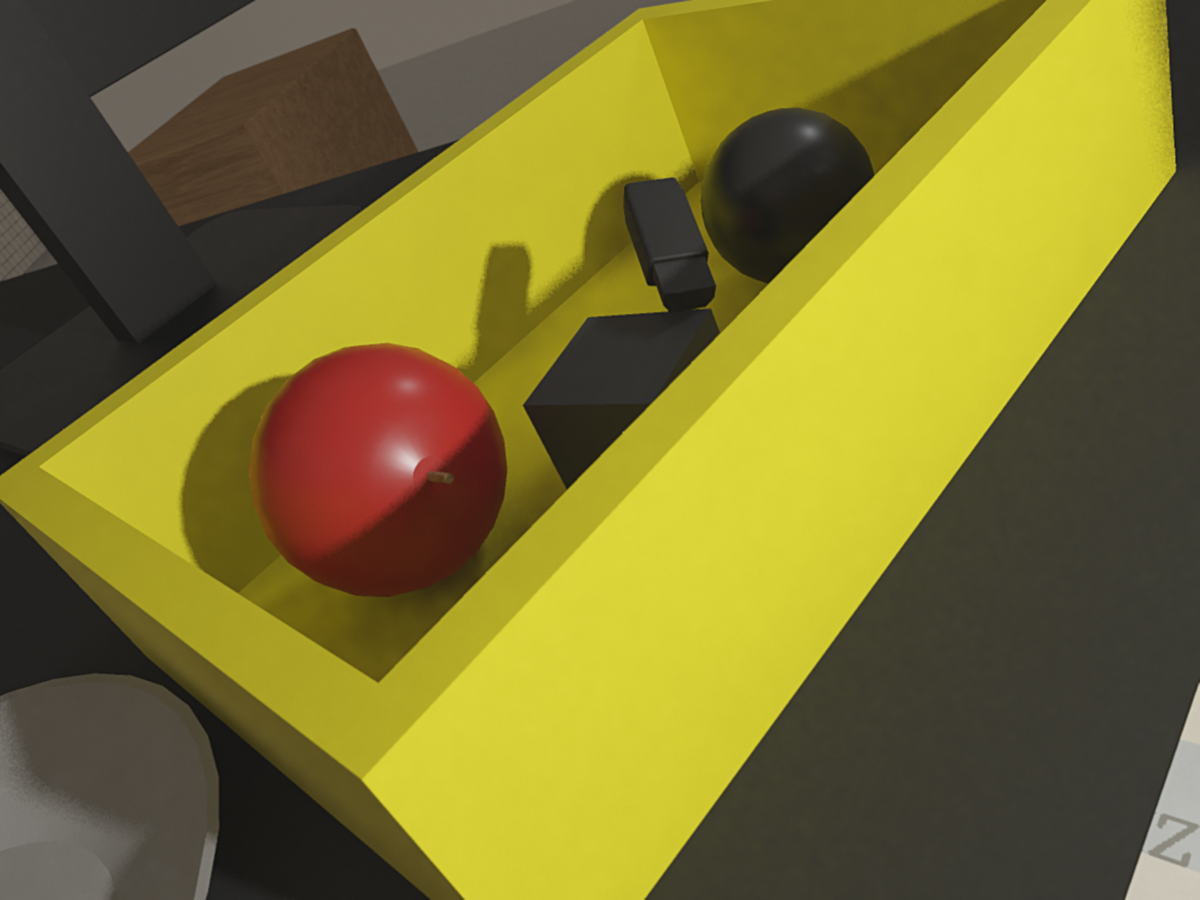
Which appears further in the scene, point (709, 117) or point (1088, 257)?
point (709, 117)

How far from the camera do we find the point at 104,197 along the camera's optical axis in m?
0.518

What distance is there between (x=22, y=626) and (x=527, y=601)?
0.293 m

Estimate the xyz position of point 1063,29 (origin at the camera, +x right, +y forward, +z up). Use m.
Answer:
(0.115, 0.255, 0.104)

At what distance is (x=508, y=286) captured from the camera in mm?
387

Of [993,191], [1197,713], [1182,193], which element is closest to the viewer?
[1197,713]

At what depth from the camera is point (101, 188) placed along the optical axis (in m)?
0.517

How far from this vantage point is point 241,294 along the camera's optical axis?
21.23 inches

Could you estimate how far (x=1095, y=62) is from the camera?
271mm

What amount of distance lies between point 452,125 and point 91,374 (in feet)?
12.067

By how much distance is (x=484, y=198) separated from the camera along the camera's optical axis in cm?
37.2

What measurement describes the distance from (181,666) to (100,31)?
42.0 centimetres

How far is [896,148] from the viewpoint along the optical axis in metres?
0.371

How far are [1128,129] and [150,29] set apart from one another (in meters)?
0.485

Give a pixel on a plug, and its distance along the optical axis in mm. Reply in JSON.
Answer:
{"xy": [668, 243], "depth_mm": 285}

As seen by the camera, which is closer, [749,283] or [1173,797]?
[1173,797]

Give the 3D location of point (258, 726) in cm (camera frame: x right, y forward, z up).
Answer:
(-7.1, 21.3, -5.7)

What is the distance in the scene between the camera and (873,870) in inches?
7.44
